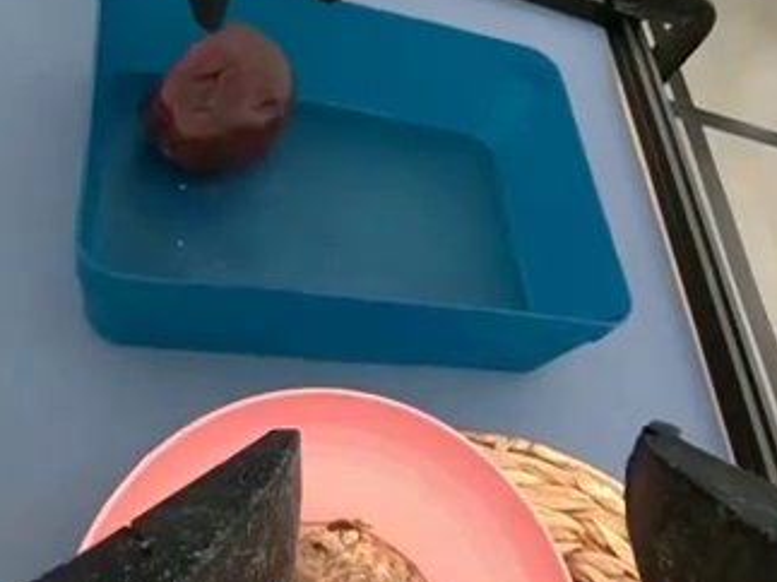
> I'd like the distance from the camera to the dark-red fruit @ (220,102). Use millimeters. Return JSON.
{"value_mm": 359}
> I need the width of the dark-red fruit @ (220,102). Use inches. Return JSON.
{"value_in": 3.0}
